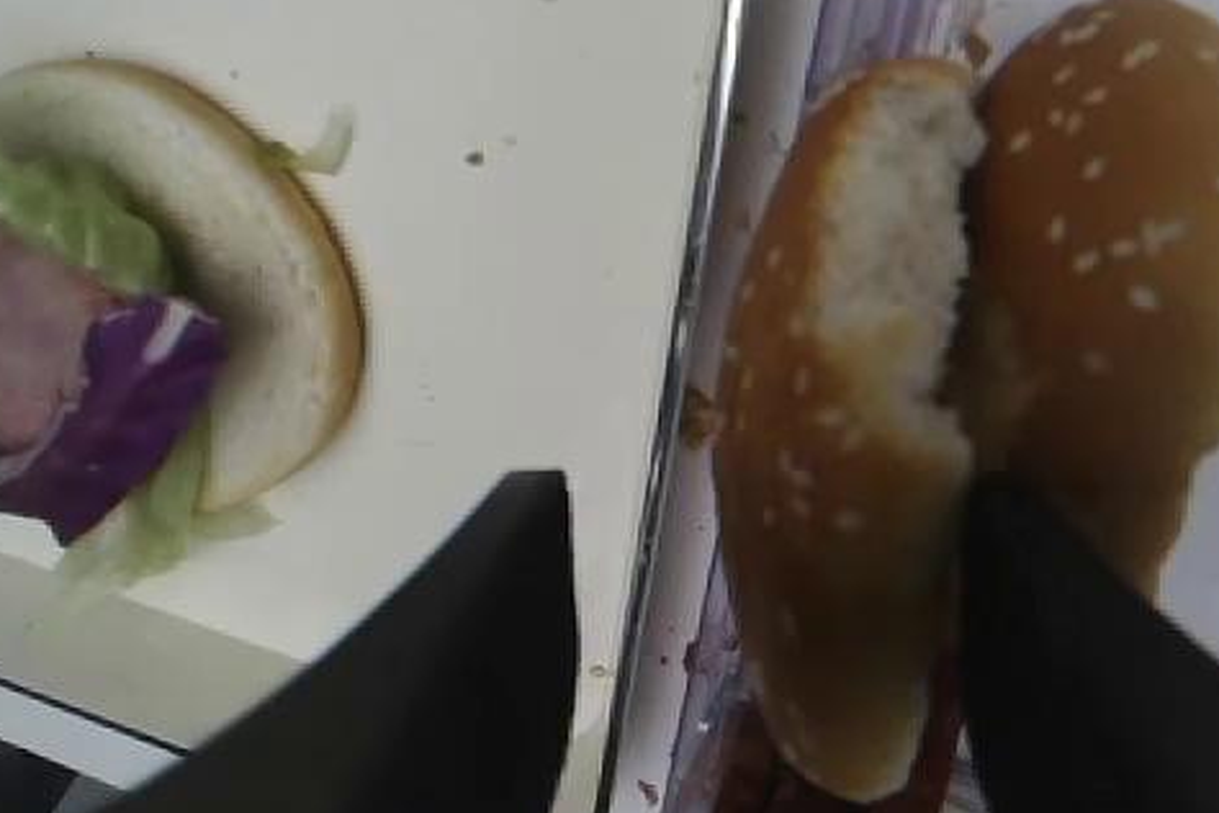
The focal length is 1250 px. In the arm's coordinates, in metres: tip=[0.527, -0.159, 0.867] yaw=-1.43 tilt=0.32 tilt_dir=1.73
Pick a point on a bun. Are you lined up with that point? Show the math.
Bun: at (258, 258)
Spot straight below the gripper: (951, 224)
Offset right in the image ≈ -0.120 m
Offset up in the image ≈ -0.015 m
Image right, in the arm's axes = (cos(yaw), sin(yaw)) = (cos(-1.43), sin(-1.43)) = (0.140, -0.990)
Image up, in the arm's axes = (-sin(yaw), cos(yaw)) = (0.990, 0.140)
Move = offset right · image right + offset up · image up = -0.120 · (0.140, -0.990) + (-0.015) · (0.990, 0.140) = (-0.032, 0.117) m
Target = tip + move = (0.527, -0.159) + (-0.032, 0.117) = (0.495, -0.042) m
Length of the move = √((-0.032)² + 0.117²) = 0.121 m
Lined up (within 0.02 m)? 0.121 ≥ 0.02, so no
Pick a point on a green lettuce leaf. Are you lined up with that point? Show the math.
Green lettuce leaf: at (70, 212)
Spot straight below the gripper: (951, 224)
Offset right in the image ≈ -0.141 m
Offset up in the image ≈ -0.003 m
Image right, in the arm's axes = (cos(yaw), sin(yaw)) = (cos(-1.43), sin(-1.43)) = (0.140, -0.990)
Image up, in the arm's axes = (-sin(yaw), cos(yaw)) = (0.990, 0.140)
Move = offset right · image right + offset up · image up = -0.141 · (0.140, -0.990) + (-0.003) · (0.990, 0.140) = (-0.023, 0.139) m
Target = tip + move = (0.527, -0.159) + (-0.023, 0.139) = (0.504, -0.020) m
Length of the move = √((-0.023)² + 0.139²) = 0.141 m
Lined up (within 0.02 m)? 0.141 ≥ 0.02, so no
